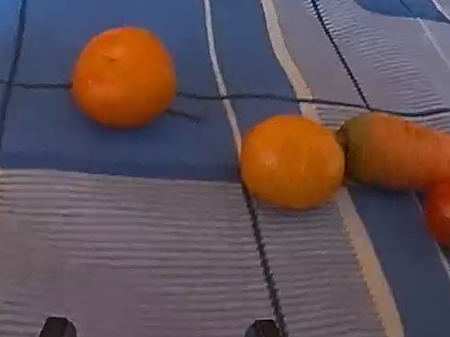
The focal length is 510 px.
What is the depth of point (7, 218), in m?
0.164
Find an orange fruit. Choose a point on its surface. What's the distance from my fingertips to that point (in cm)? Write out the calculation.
Where the fingertips would meet: at (155, 328), depth: about 13.1 cm
Orange fruit: at (122, 78), depth: about 18.4 cm
Ahead = object depth - fingertip depth = 18.4 - 13.1 = 5.3 cm
Right of the fingertips: about -1.2 cm
Down from the fingertips: about -7.8 cm
Total distance = sqrt(ahead^2 + right^2 + down^2) = sqrt(5.3^2 + (-1.2)^2 + (-7.8)^2) = 9.5 cm
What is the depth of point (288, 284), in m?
0.163
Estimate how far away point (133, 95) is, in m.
0.186
